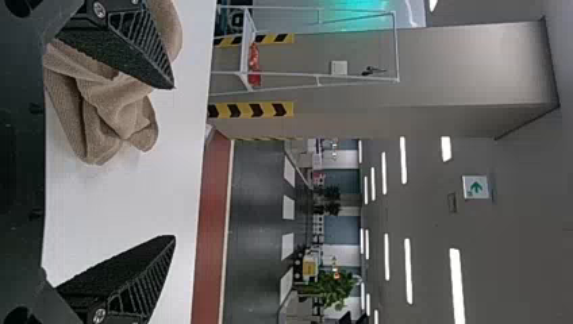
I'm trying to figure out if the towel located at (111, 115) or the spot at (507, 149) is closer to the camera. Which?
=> the towel located at (111, 115)
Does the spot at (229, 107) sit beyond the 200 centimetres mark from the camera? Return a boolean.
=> True
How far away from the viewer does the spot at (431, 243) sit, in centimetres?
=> Estimated at 472.3 centimetres.
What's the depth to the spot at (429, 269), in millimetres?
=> Roughly 4809 millimetres from the viewpoint.
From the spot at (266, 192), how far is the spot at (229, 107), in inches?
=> Roughly 112.8 inches in a straight line.
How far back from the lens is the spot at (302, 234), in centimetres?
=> Depth: 1022.7 centimetres.
